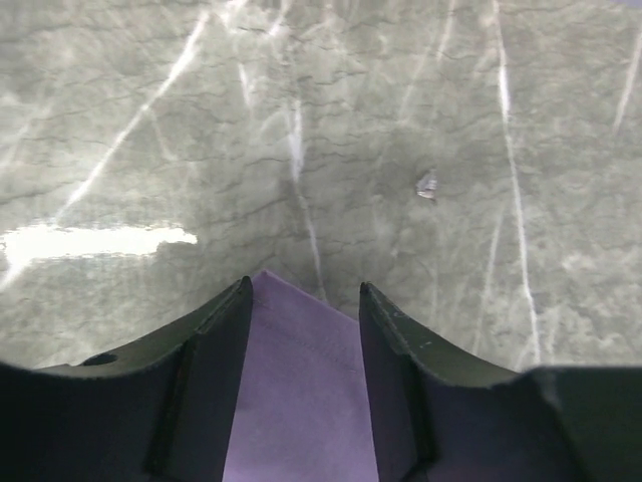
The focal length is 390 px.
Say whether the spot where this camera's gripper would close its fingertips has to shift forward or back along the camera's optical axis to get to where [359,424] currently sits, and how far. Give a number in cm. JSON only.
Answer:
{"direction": "forward", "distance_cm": 1.9}

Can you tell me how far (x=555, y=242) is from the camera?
189 millimetres

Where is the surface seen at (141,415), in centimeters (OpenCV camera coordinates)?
(-2.8, 2.7, 6.1)

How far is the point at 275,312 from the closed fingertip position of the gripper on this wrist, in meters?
0.018

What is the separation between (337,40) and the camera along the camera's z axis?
0.159m

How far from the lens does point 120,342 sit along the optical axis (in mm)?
146

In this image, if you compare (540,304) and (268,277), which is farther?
(540,304)

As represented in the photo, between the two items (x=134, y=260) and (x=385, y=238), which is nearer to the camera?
(x=134, y=260)

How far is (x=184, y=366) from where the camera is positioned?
0.079 metres

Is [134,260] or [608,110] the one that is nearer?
[134,260]

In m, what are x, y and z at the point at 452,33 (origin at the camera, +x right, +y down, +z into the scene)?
(0.059, -0.092, 0.171)

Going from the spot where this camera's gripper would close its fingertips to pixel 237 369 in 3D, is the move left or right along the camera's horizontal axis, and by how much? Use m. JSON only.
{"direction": "left", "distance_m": 0.021}

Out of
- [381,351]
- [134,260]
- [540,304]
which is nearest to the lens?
[381,351]

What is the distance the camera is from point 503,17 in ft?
0.579

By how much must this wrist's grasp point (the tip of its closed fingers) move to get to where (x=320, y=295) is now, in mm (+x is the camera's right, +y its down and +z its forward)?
(6, 4, 14)

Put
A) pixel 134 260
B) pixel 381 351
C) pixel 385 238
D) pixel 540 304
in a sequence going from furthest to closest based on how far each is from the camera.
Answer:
pixel 540 304, pixel 385 238, pixel 134 260, pixel 381 351

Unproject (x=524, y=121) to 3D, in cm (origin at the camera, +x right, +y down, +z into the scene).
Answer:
(9.6, -5.7, 18.2)

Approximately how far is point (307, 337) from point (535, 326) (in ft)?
0.371

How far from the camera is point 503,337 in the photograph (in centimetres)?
18.5

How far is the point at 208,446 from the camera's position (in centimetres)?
9.6

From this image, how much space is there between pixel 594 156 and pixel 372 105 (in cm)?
11.8

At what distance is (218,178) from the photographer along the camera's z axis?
0.151 m

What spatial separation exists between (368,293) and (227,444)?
2.48 inches

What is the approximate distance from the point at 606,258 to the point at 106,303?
0.231m

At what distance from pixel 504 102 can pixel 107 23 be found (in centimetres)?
16.6

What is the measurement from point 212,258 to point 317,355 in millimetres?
58

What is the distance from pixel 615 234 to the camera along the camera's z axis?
0.198 m
